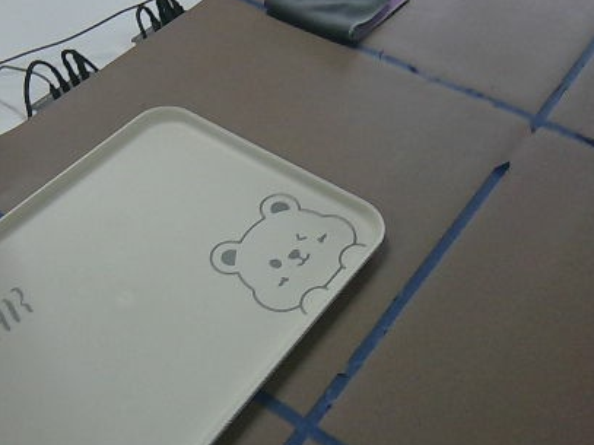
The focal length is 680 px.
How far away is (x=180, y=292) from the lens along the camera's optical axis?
524 millimetres

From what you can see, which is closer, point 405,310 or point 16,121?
point 405,310

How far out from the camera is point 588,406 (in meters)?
0.48

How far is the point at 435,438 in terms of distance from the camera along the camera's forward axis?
0.46 m

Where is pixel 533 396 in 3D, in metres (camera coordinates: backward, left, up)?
(-0.480, -0.164, -0.121)

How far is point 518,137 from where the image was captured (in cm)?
65.0

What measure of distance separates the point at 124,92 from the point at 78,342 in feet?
0.95

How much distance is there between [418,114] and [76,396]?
0.41 meters

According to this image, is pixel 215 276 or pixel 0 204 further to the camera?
pixel 0 204

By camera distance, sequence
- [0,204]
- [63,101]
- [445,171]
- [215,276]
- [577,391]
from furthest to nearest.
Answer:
[63,101] > [445,171] > [0,204] > [215,276] > [577,391]

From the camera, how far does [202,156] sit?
0.62m

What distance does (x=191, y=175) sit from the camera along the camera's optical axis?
0.60 m

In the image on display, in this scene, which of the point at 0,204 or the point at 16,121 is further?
the point at 16,121

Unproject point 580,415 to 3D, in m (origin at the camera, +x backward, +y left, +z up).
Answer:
(-0.471, -0.192, -0.131)

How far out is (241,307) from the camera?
0.52 meters

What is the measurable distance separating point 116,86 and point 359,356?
382 millimetres

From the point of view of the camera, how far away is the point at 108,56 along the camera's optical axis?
34.89 inches

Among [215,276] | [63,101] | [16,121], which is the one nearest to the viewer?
[215,276]

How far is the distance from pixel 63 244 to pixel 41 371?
0.382 ft

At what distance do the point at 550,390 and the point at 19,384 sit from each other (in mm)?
373

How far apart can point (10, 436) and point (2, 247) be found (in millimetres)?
169

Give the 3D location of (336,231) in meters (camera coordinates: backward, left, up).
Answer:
(-0.568, -0.033, -0.007)

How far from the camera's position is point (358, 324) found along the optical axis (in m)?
0.51
